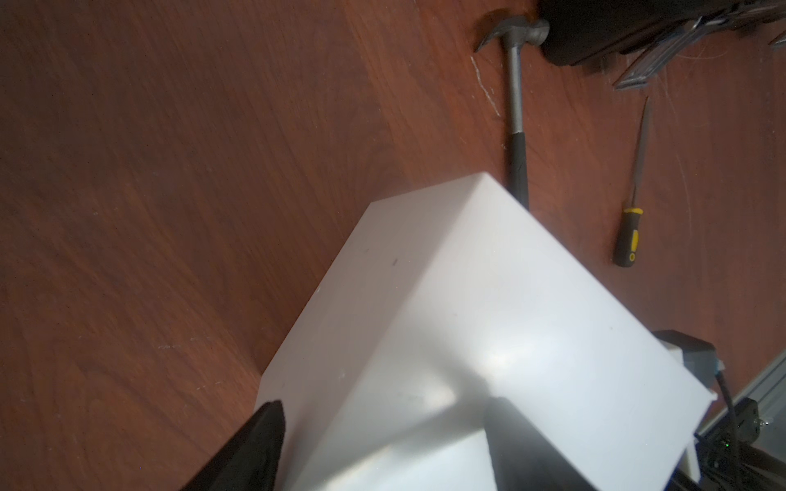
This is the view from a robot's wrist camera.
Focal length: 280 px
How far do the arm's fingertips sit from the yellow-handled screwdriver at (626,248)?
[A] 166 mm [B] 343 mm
B
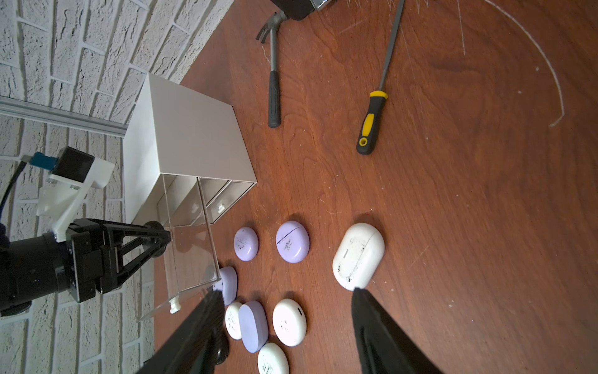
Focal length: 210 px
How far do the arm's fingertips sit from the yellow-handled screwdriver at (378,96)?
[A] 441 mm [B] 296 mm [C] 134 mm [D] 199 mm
D
